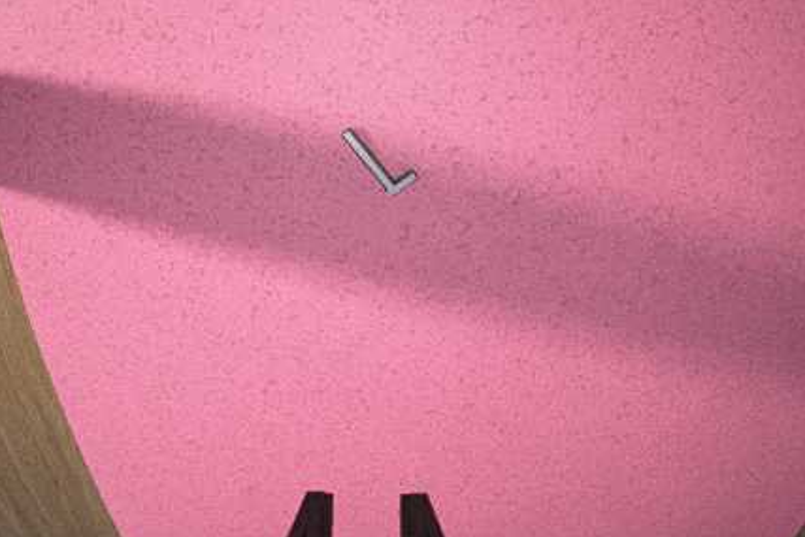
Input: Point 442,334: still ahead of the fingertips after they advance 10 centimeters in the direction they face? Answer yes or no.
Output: Yes.
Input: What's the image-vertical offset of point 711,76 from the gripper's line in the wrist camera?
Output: Up: 4.6 centimeters.
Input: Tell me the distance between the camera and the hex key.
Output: 29.9 centimeters.
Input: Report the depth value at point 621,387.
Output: 38.2 centimeters.
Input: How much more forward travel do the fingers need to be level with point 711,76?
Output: 22.1 centimeters.
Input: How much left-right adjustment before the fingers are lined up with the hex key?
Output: Right: 0.3 centimeters.
